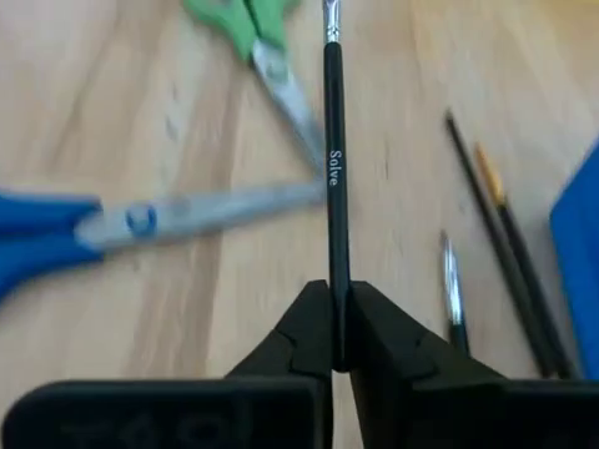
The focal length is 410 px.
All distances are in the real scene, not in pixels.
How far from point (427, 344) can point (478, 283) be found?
10.3cm

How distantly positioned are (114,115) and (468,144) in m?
0.165

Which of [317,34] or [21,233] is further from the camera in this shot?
[317,34]

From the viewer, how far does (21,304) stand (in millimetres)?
134

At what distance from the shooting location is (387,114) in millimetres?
199

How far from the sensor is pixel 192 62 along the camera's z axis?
0.656ft

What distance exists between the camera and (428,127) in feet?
0.649

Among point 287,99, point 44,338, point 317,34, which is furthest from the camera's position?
point 317,34

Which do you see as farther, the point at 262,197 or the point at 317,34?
the point at 317,34

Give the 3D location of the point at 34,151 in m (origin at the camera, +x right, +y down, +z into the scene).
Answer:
(-0.109, -0.030, 0.164)

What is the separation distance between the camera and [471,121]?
20.3 cm

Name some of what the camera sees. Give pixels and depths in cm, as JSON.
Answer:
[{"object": "thin black brush", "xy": [332, 175], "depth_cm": 10.9}]

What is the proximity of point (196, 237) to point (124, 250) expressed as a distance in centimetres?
2.6

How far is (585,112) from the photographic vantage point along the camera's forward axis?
21.7 cm

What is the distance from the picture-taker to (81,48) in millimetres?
196

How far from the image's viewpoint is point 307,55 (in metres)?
0.213

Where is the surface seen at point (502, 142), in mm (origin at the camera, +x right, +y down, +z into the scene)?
(99, -40, 199)

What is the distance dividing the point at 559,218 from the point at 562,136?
0.203ft
